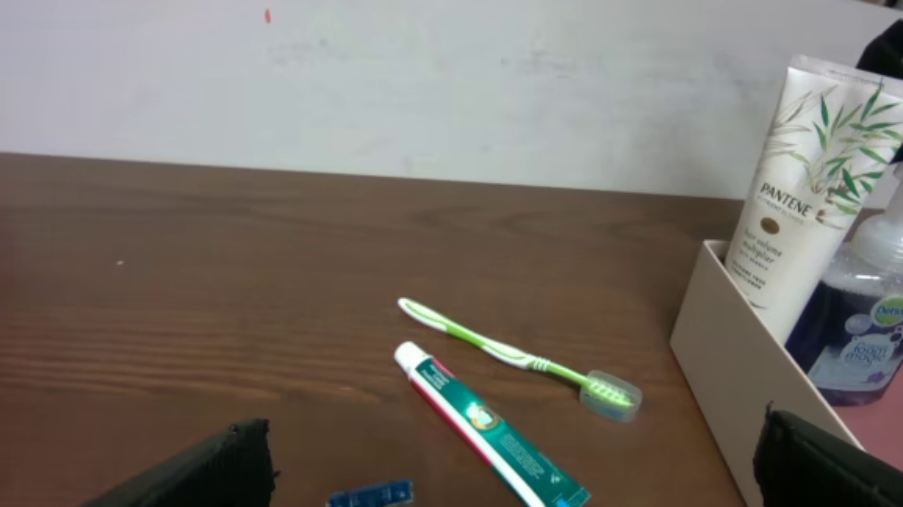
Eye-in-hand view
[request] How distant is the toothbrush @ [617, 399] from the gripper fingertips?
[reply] Distance is 23.8 centimeters.
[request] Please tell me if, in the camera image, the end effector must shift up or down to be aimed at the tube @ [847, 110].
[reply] The gripper should go up.
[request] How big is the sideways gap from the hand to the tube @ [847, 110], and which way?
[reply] That's 16.9 centimeters right.
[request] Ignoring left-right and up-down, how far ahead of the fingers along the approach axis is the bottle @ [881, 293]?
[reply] Close to 18.7 centimeters.
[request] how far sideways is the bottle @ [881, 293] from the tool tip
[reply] 22.4 centimeters right, roughly.
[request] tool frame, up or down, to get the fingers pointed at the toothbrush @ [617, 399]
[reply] Shift down.
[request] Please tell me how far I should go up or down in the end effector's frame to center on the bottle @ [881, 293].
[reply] Shift 7.6 centimeters down.
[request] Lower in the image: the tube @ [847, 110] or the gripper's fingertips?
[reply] The gripper's fingertips are lower in the image.
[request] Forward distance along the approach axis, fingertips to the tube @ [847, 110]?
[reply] About 18.4 centimeters along the axis.
